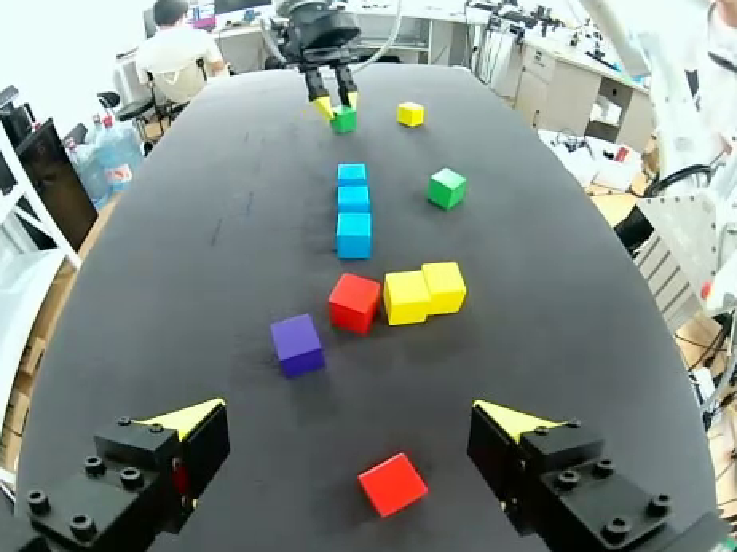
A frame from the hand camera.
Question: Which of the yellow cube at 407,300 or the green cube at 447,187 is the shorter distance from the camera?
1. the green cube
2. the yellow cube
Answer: 2.

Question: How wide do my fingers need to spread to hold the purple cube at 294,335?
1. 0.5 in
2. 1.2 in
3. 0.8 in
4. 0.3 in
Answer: 2.

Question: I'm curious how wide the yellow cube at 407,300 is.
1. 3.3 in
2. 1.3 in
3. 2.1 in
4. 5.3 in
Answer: 2.

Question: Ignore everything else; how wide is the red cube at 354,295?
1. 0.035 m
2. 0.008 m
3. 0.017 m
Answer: 1.

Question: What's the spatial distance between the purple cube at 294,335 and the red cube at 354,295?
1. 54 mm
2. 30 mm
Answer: 1.

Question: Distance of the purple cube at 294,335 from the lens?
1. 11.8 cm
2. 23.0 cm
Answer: 2.

